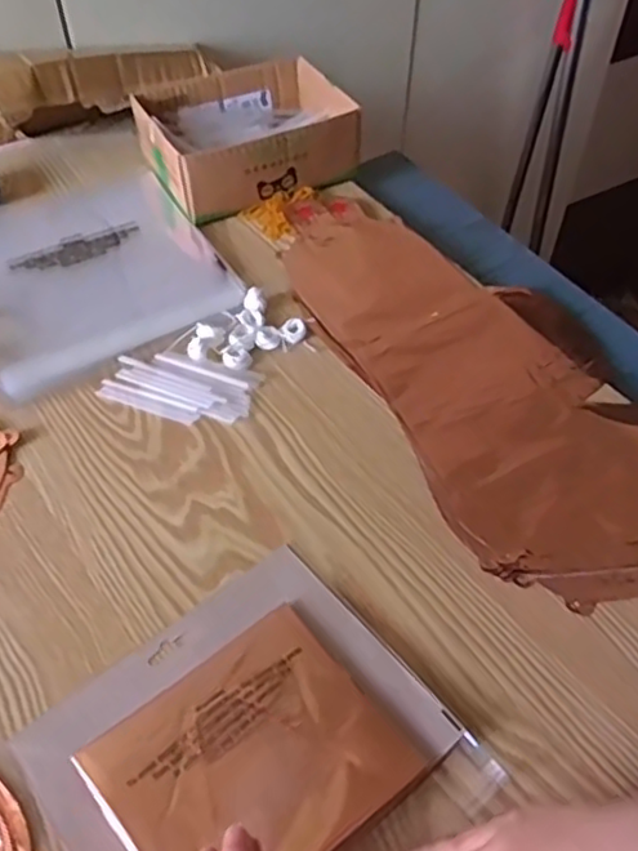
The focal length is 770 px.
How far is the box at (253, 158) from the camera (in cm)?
73.4
